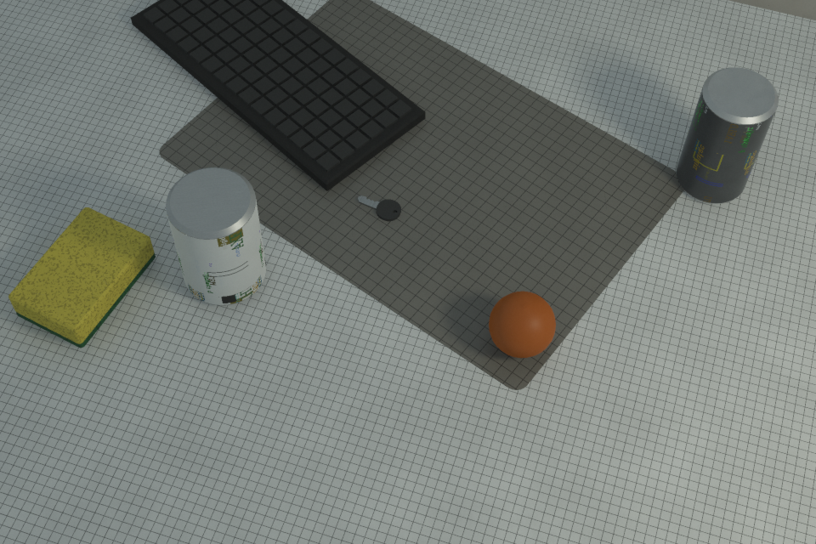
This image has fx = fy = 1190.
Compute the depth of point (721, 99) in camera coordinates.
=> 1.033 m.
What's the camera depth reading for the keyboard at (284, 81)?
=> 1.182 m.
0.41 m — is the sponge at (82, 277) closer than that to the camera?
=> No.
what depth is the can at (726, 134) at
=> 1.039 m.
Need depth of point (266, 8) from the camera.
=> 1.235 m.
